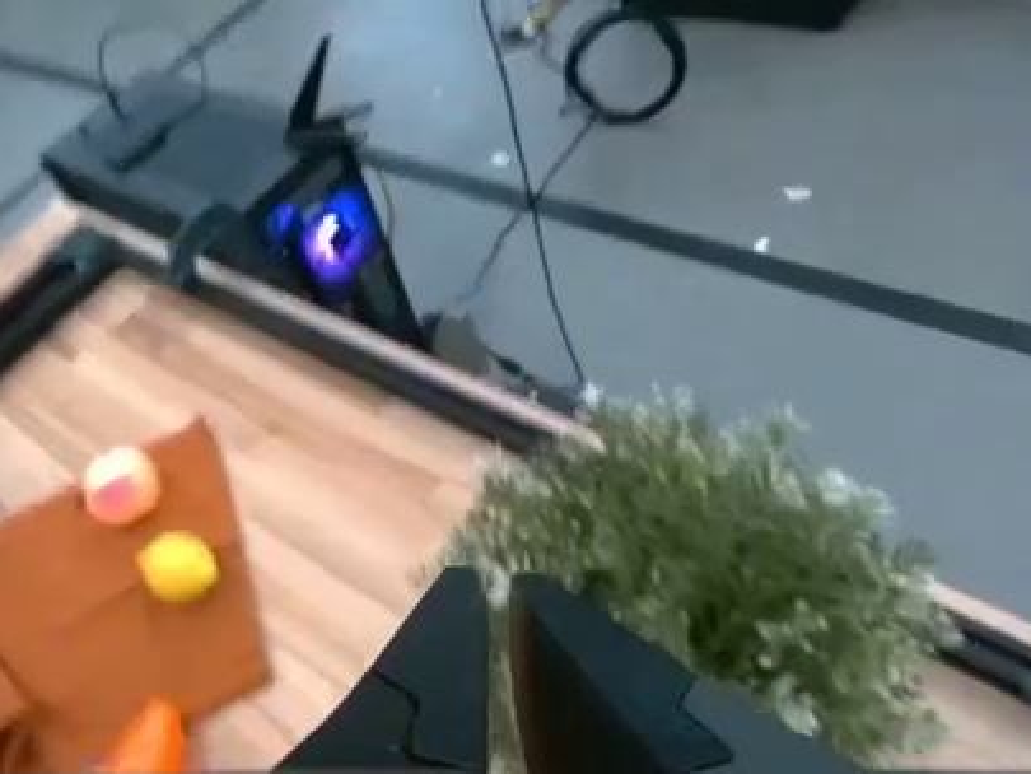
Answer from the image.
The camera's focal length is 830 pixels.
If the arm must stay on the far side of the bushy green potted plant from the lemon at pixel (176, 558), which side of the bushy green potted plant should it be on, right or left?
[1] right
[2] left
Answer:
[1]
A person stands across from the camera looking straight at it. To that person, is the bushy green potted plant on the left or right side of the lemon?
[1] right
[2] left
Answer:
[2]
